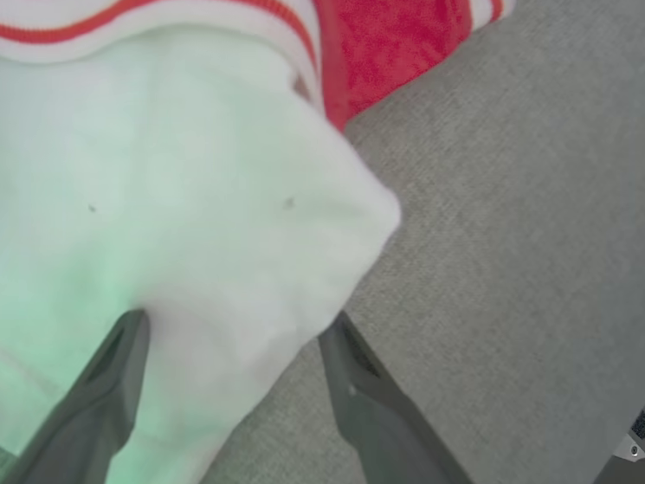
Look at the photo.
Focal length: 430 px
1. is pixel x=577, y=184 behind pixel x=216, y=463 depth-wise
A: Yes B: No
A
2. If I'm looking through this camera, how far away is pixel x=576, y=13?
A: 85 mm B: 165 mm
B
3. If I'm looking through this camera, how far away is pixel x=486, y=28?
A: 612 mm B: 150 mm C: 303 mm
B
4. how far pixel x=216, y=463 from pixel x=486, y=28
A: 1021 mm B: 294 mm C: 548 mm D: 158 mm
D
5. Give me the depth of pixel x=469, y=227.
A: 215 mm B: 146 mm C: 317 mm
B
